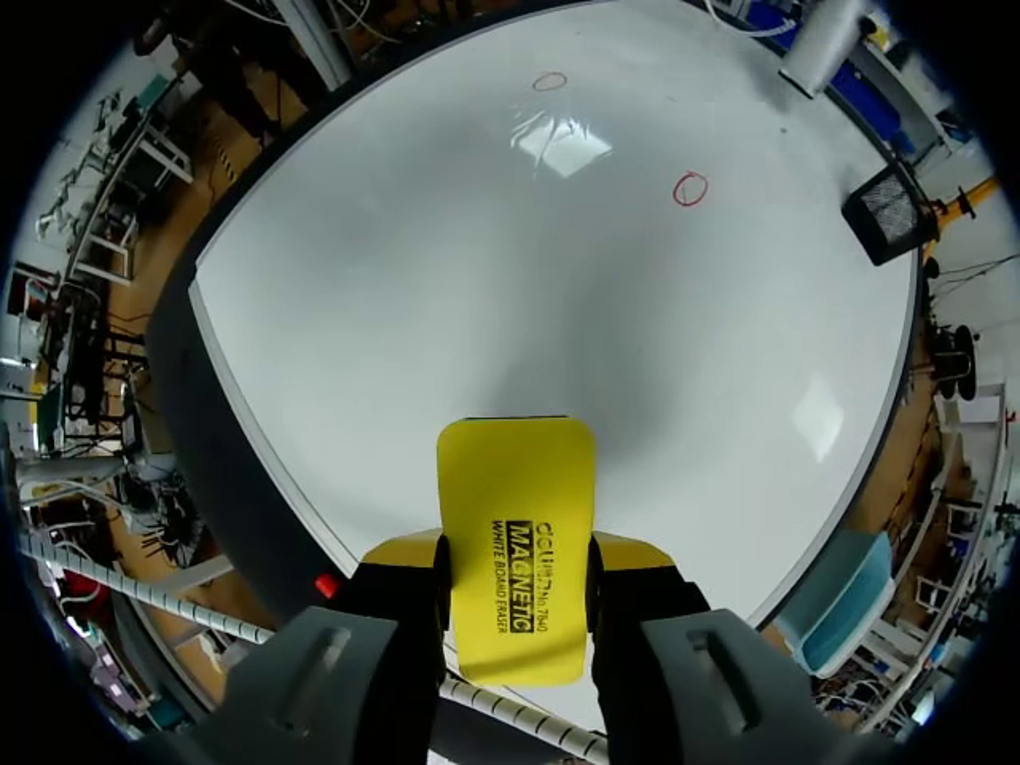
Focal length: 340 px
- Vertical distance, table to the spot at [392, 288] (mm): 0
